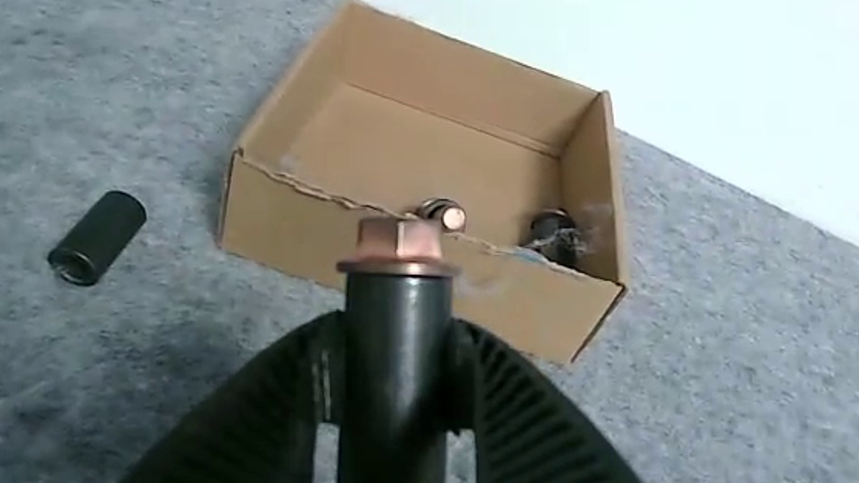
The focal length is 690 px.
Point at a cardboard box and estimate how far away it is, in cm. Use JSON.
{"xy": [390, 116], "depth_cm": 37.9}
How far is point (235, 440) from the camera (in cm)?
8.7
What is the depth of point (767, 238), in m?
0.41
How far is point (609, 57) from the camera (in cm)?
44.4
